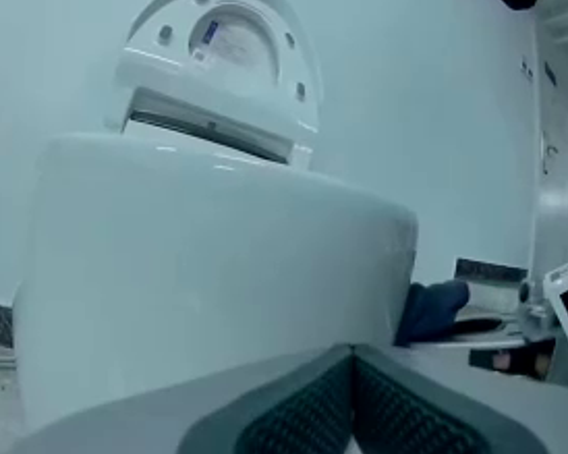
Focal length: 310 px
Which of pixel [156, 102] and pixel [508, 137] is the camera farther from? Pixel [508, 137].
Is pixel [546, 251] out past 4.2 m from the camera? No
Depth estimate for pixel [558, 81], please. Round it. Looks like 2.0 m.
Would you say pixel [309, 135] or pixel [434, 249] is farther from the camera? The more distant is pixel [434, 249].
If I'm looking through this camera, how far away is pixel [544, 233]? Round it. Estimated at 1.7 m.
